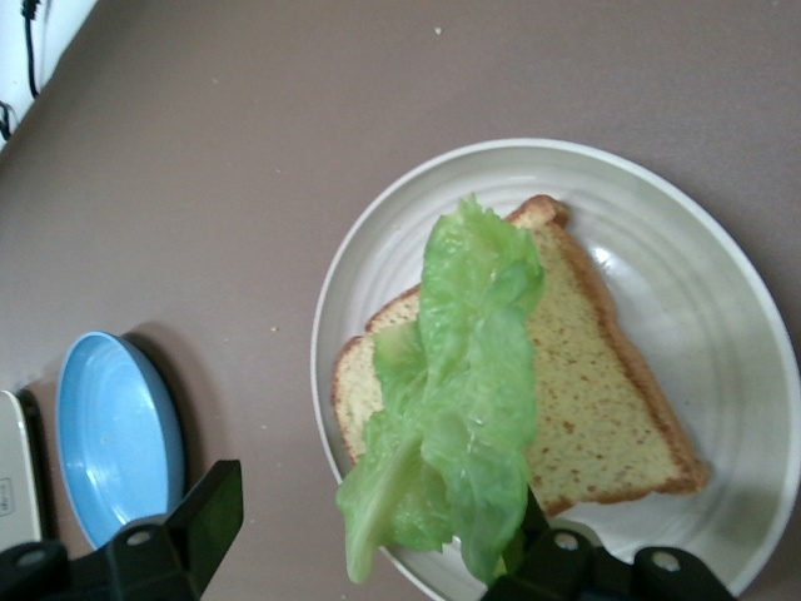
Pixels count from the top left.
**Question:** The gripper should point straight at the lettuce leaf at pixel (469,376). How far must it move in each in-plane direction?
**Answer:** 2.8 cm right and 4.5 cm up should do it.

